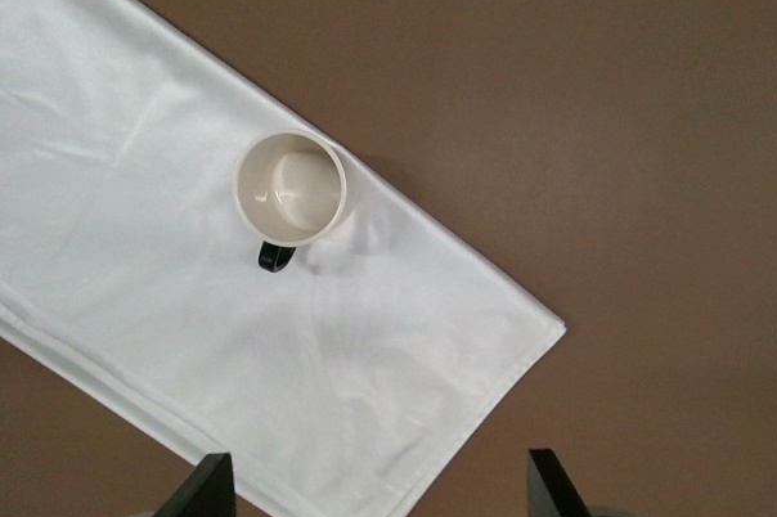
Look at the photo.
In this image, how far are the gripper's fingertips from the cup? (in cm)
37
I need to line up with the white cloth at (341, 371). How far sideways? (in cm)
6 left
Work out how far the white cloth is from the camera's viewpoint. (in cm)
50
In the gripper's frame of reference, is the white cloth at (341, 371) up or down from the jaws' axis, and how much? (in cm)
8 down
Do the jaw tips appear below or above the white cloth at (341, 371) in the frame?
below
